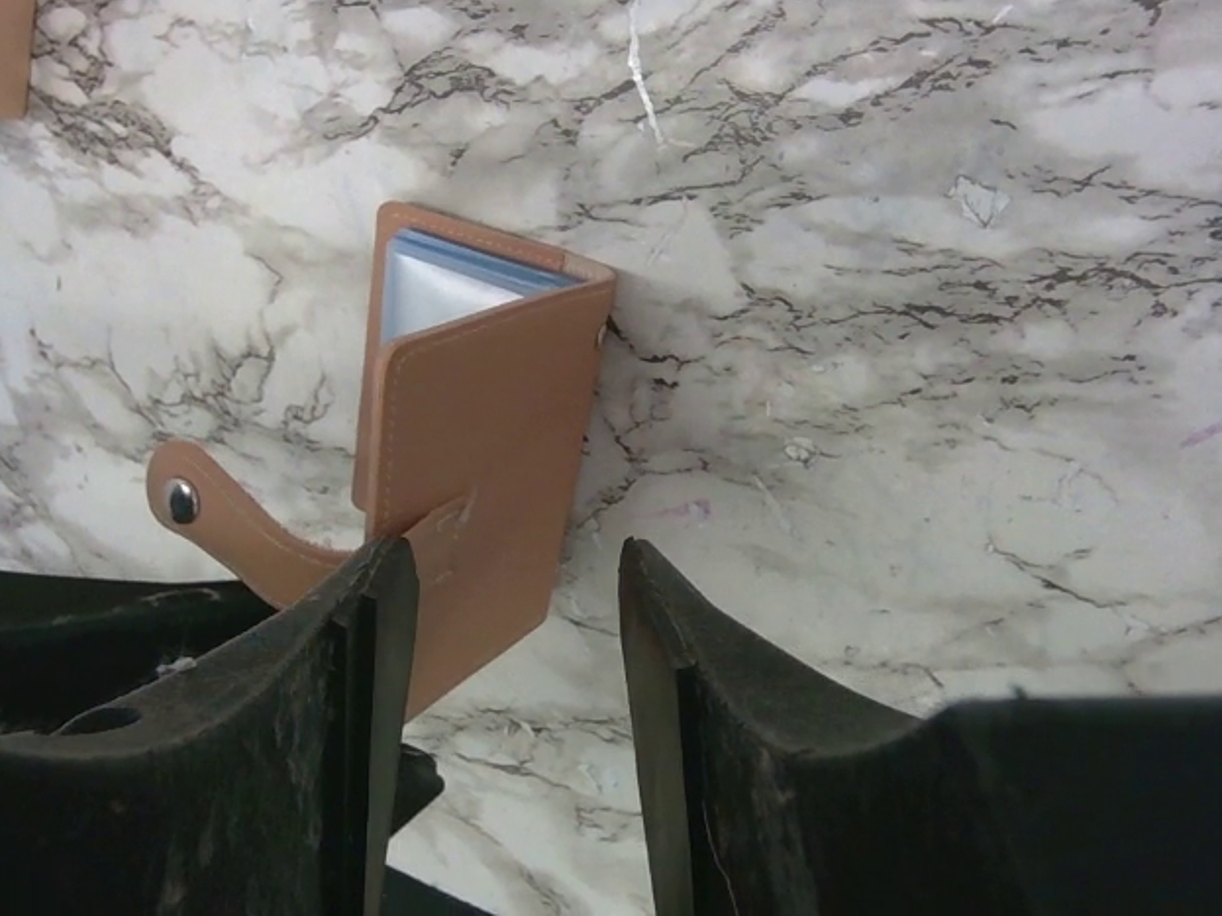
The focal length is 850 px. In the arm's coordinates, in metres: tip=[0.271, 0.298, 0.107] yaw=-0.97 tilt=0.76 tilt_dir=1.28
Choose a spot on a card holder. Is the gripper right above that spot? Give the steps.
Card holder: pixel (479, 387)
Going straight down, the gripper lands at: (703, 429)
Error right in the picture ≈ -0.028 m
Error up in the picture ≈ 0.021 m
Picture right, in the arm's axes = (cos(yaw), sin(yaw)) = (cos(-0.97), sin(-0.97)) = (0.565, -0.825)
Picture up, in the arm's axes = (-sin(yaw), cos(yaw)) = (0.825, 0.565)
Move = error right × picture right + error up × picture up = -0.028 × (0.565, -0.825) + 0.021 × (0.825, 0.565) = (0.002, 0.035) m
Goal = tip + move = (0.271, 0.298) + (0.002, 0.035) = (0.273, 0.333) m
Distance to move = √(0.002² + 0.035²) = 0.035 m
Lined up (within 0.02 m)? 0.035 ≥ 0.02, so no
